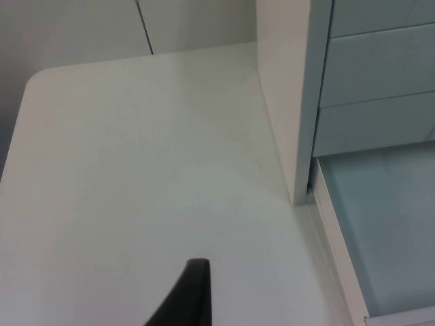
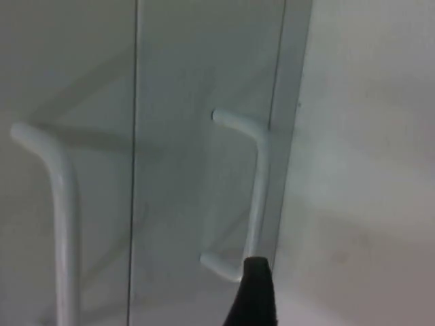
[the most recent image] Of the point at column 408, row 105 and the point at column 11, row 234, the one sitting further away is the point at column 408, row 105.
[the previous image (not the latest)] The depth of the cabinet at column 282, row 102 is 460 millimeters.
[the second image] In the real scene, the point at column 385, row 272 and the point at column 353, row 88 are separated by 80 millimeters, point to point.
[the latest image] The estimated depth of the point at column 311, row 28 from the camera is 190 millimeters.
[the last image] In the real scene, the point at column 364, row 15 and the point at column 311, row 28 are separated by 26 millimeters, point to point.
